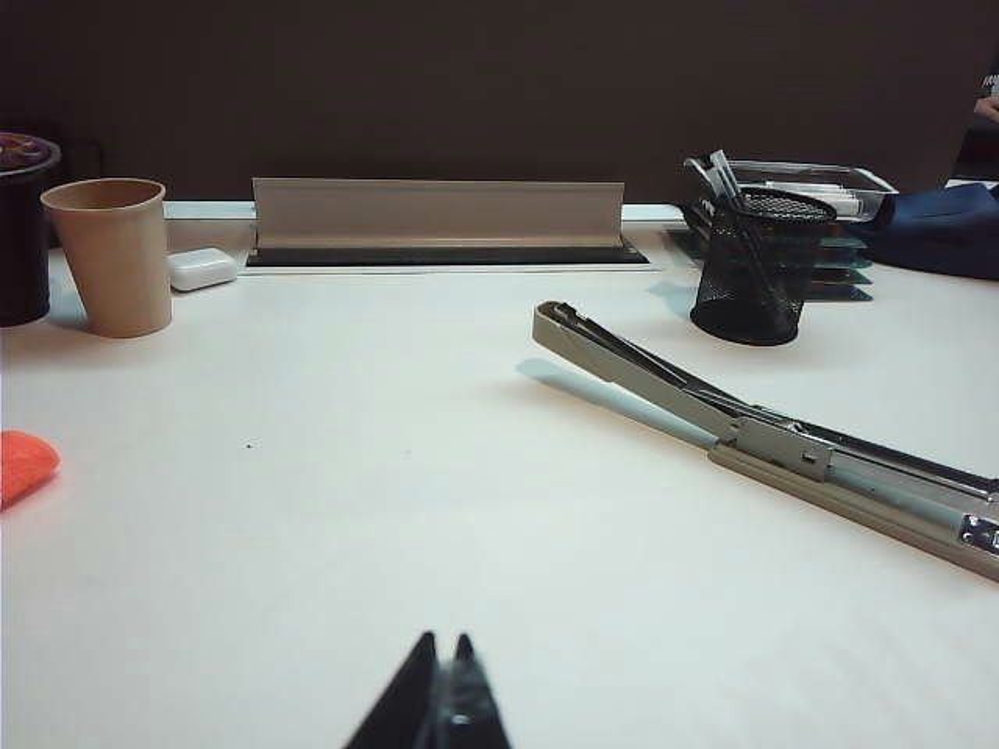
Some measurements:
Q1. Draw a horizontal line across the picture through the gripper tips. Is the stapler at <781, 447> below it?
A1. No.

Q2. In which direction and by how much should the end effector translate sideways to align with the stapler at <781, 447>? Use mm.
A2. For the stapler at <781, 447>: 151 millimeters right.

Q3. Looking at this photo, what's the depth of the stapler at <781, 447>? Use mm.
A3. Its depth is about 382 millimeters.

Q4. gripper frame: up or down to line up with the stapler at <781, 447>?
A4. Move down.

